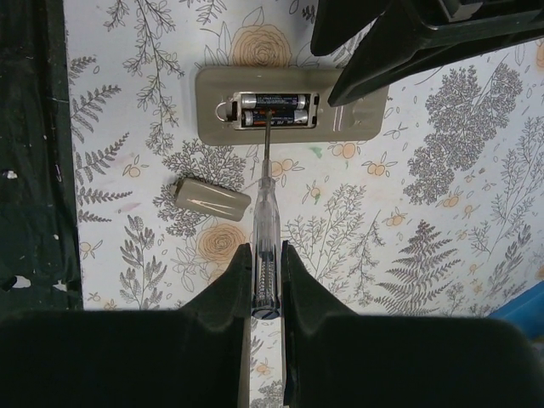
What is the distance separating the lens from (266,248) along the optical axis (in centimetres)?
12.7

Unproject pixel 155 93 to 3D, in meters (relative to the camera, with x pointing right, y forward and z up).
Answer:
(-0.074, 0.211, 0.072)

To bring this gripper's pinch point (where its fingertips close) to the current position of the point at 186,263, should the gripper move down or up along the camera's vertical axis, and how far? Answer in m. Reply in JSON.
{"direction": "down", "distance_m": 0.027}

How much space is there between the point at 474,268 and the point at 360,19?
318 millimetres

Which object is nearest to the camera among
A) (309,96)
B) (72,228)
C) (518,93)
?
(309,96)

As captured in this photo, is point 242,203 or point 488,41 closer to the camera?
point 488,41

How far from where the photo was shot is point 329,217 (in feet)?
0.955

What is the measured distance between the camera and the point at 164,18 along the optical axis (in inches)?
7.57

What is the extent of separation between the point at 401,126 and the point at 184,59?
0.558ft

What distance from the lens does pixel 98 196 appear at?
23.3 cm

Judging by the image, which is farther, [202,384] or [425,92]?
[425,92]

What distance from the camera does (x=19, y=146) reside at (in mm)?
209

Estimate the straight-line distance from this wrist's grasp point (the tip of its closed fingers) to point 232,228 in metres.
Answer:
0.128

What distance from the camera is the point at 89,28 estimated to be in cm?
18.6

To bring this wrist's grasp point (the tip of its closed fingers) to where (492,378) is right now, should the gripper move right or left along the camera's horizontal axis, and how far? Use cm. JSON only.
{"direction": "right", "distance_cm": 2.2}

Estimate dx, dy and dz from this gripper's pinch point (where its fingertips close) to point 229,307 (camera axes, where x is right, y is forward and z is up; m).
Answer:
(-0.009, -0.071, -0.004)

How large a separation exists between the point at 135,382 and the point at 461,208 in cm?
35.6

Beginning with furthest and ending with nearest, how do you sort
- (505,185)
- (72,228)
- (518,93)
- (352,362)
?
(505,185) → (518,93) → (72,228) → (352,362)

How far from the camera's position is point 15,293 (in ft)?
0.842

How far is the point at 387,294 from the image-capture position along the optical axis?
1.186 feet

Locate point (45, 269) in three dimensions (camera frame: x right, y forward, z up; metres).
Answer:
(-0.174, 0.254, -0.048)

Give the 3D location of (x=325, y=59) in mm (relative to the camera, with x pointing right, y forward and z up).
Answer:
(36, 226, 101)

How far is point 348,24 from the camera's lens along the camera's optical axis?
182mm

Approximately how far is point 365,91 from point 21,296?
291mm

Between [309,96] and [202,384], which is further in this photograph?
[309,96]

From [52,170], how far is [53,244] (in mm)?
60

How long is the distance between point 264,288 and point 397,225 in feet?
0.785
